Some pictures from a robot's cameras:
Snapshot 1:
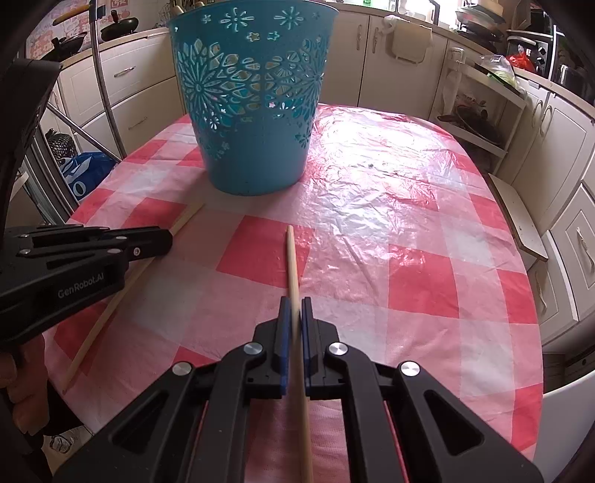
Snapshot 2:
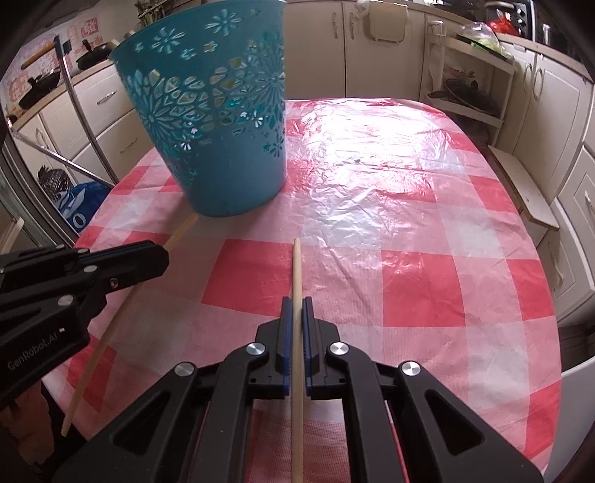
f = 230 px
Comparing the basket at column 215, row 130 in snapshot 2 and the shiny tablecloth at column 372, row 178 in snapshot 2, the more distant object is the shiny tablecloth.
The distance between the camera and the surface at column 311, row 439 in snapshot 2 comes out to 8 cm.
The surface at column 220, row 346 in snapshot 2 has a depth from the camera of 12 cm.
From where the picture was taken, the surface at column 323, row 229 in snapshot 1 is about 17 cm away.
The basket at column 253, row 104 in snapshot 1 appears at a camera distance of 12 cm.
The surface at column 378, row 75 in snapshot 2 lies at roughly 79 cm from the camera.
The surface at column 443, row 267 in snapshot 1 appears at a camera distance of 15 cm.
